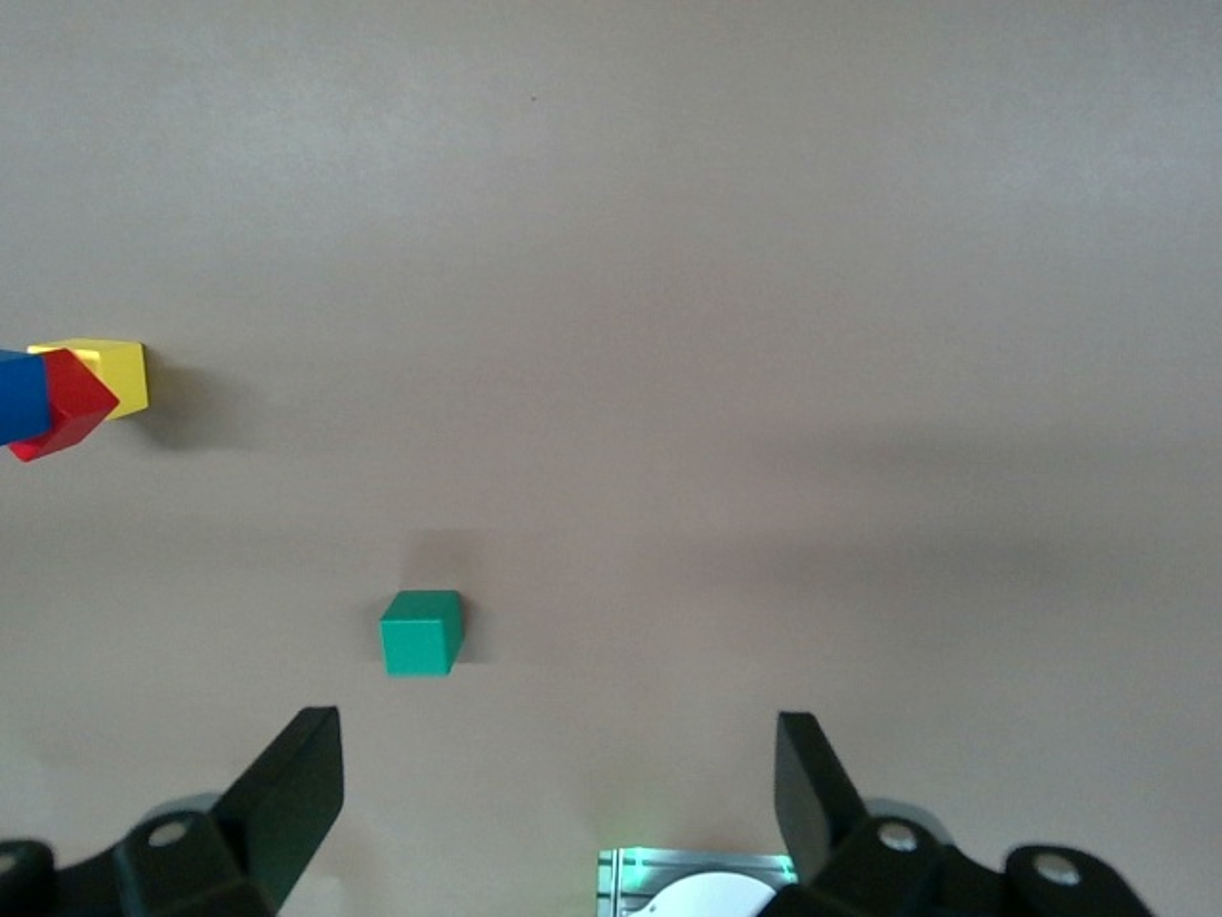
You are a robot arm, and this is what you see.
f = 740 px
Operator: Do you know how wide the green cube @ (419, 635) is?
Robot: 2.5 inches, roughly.
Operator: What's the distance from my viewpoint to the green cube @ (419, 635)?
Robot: The depth is 21.6 inches.
